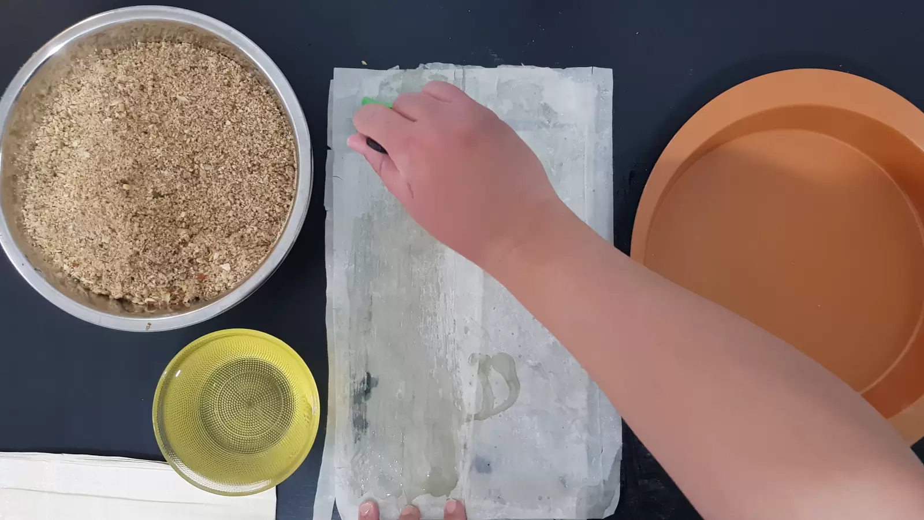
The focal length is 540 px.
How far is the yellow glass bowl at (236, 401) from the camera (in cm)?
54.1
